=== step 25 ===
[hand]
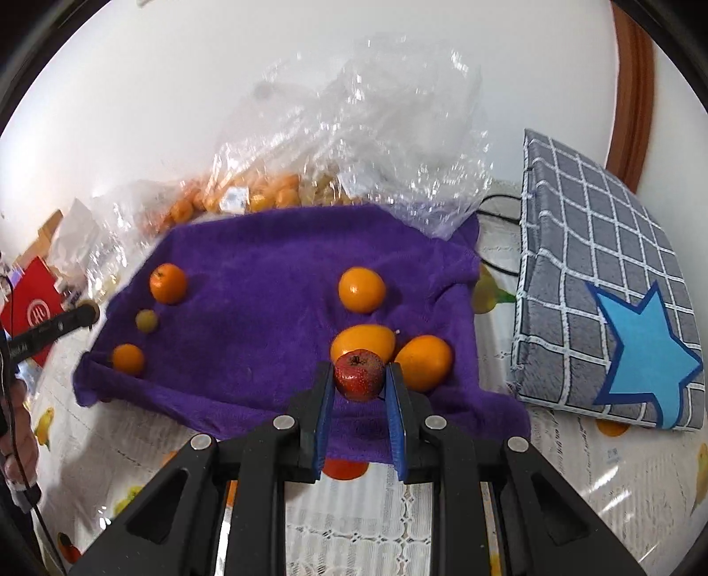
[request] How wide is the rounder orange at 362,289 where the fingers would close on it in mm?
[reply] 35
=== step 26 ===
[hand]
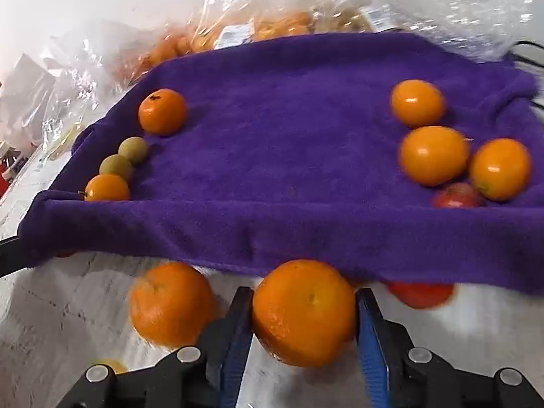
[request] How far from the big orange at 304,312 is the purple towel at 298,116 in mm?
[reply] 162
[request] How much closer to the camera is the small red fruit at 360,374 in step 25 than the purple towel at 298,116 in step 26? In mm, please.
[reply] 118
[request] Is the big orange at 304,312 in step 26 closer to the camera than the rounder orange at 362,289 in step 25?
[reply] Yes
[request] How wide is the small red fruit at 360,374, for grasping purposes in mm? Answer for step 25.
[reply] 20
